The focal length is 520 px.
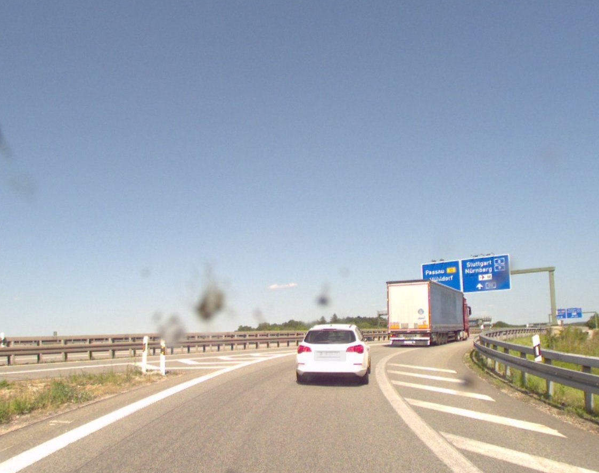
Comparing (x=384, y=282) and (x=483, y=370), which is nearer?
(x=483, y=370)

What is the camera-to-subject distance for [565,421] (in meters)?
8.40

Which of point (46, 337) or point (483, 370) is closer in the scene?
point (483, 370)

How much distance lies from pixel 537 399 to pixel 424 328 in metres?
19.9

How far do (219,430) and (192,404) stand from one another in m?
2.25

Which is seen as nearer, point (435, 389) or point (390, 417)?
point (390, 417)

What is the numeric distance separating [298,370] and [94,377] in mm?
5314

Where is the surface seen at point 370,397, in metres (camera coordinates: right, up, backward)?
(1.43, -3.24, -10.39)

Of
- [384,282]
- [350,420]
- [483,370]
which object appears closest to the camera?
[350,420]

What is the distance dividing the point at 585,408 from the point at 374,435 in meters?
4.84

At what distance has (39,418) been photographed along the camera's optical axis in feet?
24.4

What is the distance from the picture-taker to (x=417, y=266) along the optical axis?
6712 centimetres

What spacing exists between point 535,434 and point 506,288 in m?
58.6

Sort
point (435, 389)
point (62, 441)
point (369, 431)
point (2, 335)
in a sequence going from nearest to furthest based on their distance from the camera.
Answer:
1. point (62, 441)
2. point (369, 431)
3. point (435, 389)
4. point (2, 335)

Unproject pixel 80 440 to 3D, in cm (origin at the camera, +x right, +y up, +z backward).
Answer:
(-276, -252, -594)

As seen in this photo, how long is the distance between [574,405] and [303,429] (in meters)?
5.66

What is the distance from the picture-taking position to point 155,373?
1398 cm

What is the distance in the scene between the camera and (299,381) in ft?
40.4

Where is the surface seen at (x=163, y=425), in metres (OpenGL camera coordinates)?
(-2.01, -2.73, -7.13)

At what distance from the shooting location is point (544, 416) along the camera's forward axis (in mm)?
8750

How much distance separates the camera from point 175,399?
9.55 m

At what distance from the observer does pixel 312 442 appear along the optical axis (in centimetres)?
629

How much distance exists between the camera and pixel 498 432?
7.29 m
